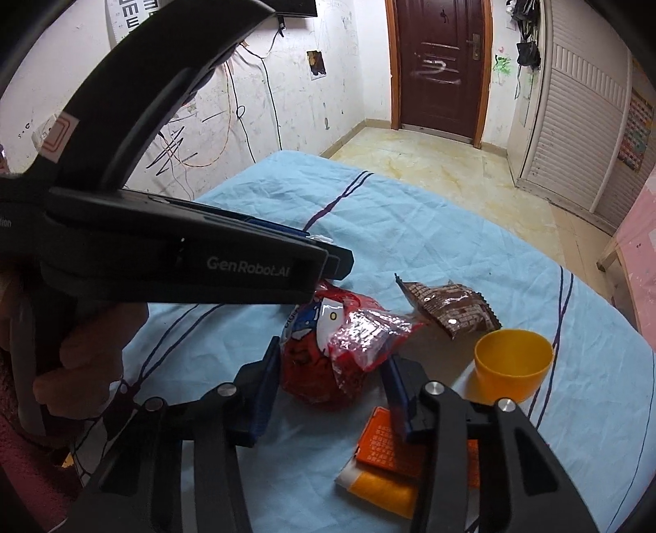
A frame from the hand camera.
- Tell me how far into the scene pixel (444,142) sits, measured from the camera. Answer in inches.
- 73.8in
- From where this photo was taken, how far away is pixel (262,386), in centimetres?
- 8.2cm
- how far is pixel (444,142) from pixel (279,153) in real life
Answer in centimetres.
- 221.5cm
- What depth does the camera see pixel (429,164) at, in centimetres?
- 164.5cm
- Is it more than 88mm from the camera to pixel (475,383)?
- yes
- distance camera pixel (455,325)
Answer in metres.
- 0.106m
